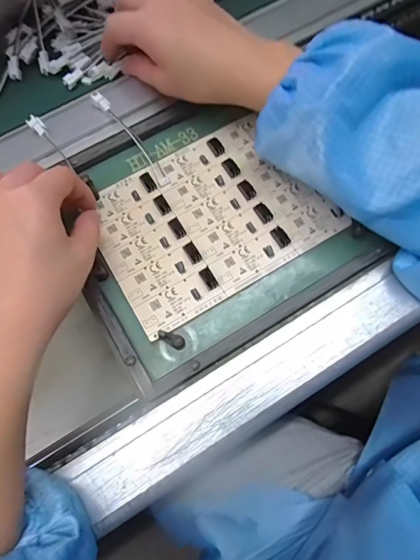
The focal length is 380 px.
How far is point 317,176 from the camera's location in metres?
0.254

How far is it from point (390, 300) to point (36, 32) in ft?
1.228

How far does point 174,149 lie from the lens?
321 mm

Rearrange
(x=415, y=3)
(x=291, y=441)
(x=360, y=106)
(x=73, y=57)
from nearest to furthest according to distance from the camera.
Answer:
(x=360, y=106)
(x=73, y=57)
(x=415, y=3)
(x=291, y=441)

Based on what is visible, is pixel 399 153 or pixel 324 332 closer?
pixel 399 153

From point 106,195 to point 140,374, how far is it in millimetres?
147

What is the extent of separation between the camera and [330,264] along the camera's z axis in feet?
0.955

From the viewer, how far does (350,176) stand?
242 millimetres

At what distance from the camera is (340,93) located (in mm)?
221

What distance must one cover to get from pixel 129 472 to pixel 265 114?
0.252 meters

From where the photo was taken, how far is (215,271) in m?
0.289

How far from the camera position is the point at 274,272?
290mm

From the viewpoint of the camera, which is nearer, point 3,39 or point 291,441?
point 3,39

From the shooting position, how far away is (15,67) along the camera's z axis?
33.1cm

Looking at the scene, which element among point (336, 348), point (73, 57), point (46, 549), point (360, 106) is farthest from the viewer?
point (73, 57)

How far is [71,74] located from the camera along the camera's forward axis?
0.327 m

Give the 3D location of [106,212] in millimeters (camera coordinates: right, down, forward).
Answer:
(-83, -55, 303)

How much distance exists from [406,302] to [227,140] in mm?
191

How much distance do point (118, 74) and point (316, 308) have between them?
26.6 centimetres

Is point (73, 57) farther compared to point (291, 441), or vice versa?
point (291, 441)

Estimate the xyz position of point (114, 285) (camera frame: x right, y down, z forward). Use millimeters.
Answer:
(-73, 4, 287)

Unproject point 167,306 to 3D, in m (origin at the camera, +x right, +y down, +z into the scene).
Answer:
(-0.032, 0.020, 0.282)

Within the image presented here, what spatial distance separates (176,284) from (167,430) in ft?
0.336
